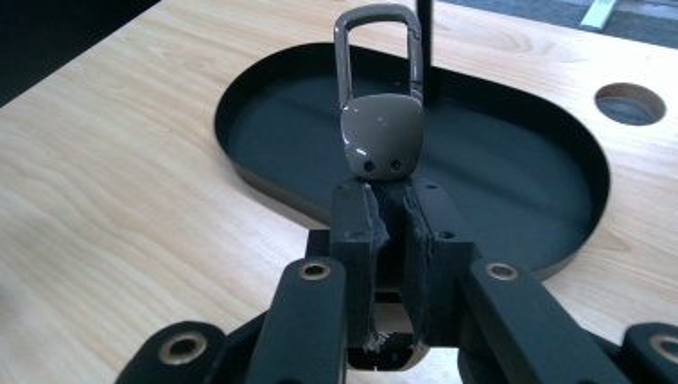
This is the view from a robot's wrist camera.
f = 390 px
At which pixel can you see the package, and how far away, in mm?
not found

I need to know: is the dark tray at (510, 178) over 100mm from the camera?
yes

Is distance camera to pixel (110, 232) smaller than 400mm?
yes

